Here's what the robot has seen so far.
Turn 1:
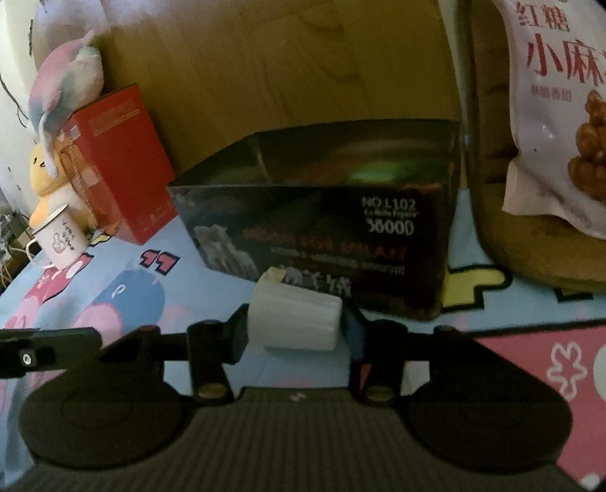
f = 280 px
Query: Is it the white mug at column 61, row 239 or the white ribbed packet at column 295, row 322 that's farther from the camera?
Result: The white mug is deeper.
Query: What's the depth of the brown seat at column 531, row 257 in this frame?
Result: The camera is 140 mm from the brown seat at column 531, row 257.
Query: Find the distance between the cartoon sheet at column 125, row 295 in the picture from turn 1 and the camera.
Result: Maybe 248 mm.
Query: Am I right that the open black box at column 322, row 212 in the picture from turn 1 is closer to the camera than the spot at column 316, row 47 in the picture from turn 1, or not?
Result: Yes.
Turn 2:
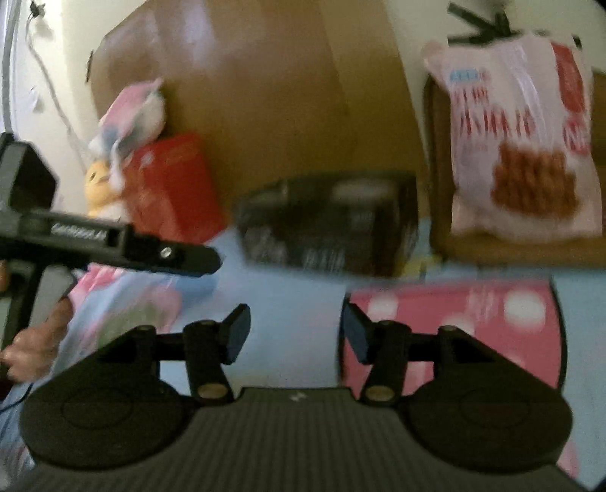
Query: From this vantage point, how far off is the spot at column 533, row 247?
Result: 219 mm.
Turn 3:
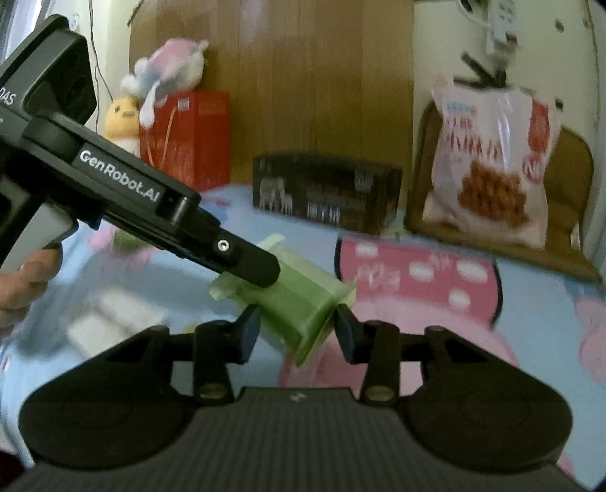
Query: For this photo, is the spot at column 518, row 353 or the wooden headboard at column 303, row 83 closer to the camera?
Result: I'd say the spot at column 518, row 353.
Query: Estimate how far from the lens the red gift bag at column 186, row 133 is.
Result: It's about 467 mm away.
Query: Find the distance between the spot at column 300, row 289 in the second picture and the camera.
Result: Its depth is about 289 mm.
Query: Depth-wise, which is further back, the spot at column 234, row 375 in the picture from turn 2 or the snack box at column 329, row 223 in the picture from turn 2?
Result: The more distant is the snack box at column 329, row 223 in the picture from turn 2.
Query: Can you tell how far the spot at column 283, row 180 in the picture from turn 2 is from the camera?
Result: The camera is 425 mm from the spot at column 283, row 180 in the picture from turn 2.
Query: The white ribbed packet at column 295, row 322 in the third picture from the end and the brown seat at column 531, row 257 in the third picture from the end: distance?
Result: 160 mm
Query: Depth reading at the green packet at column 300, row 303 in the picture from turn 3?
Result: Roughly 140 mm.
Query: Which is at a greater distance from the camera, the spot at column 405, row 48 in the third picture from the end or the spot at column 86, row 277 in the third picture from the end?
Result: That would be the spot at column 86, row 277 in the third picture from the end.
